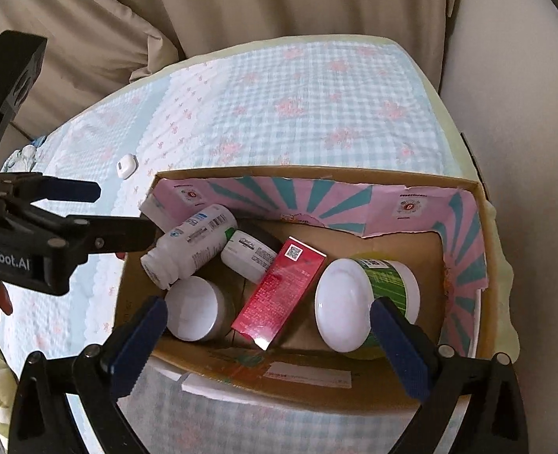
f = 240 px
Checking: how far is pixel (301, 408) from my camera right now in metres? Pixel (301, 408) sits about 0.120 m away.
For this image, determine the depth of pixel (163, 256). [metres] 0.201 m from the camera.
Can you tell me whether pixel (104, 146) or pixel (422, 268) is closer to the camera? Pixel (422, 268) is the nearer one.
